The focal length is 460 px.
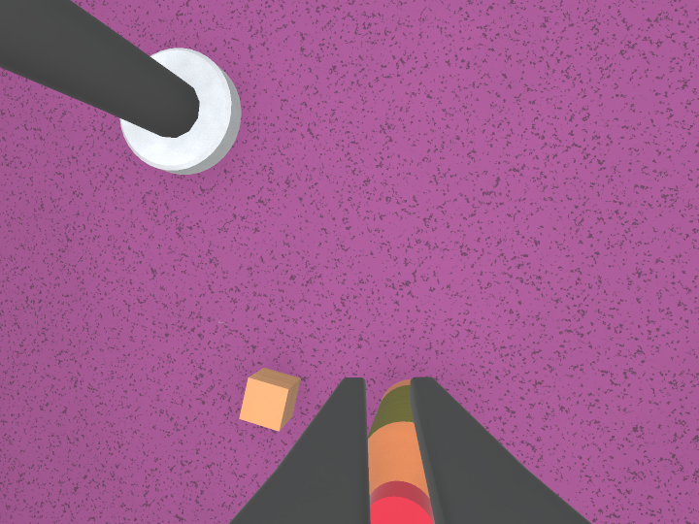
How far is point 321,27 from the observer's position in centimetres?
33.4

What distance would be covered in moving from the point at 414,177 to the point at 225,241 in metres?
0.148

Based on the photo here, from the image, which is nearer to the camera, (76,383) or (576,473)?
(576,473)

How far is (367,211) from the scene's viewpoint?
32.8 centimetres

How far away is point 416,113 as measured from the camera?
1.054 ft

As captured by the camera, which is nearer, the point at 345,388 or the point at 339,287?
the point at 345,388

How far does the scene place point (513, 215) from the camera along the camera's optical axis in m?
0.310

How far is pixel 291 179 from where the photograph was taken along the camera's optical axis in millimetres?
338

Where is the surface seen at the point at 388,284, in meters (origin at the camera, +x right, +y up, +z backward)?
(0.028, -0.016, -0.325)

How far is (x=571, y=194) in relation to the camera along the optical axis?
0.303m

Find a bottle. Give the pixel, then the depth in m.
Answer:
[396,463], 0.206 m

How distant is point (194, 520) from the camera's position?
353mm

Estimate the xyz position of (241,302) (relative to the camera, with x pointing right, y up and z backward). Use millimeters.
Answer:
(-82, -30, -346)

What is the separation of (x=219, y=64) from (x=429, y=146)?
17.2cm

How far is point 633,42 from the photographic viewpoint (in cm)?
29.6

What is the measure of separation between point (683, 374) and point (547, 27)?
24.2cm

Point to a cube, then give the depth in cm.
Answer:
[270,399], 31.0 cm

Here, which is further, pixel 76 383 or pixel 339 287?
pixel 76 383

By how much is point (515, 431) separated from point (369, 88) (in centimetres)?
25.9
